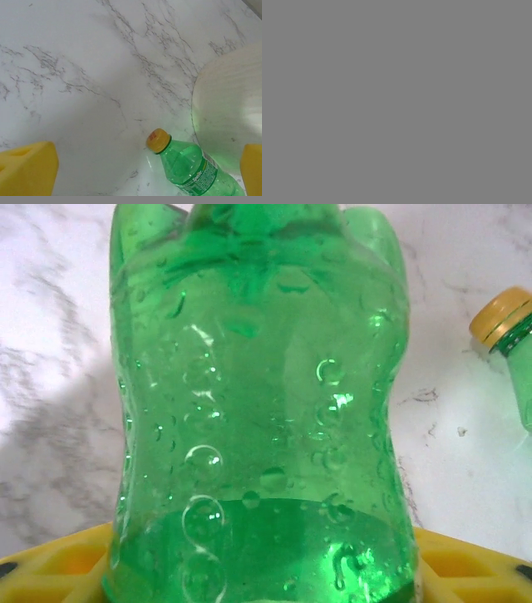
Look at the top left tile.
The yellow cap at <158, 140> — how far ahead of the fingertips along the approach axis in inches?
5.8 inches
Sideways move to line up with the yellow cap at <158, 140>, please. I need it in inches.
right 0.5 inches
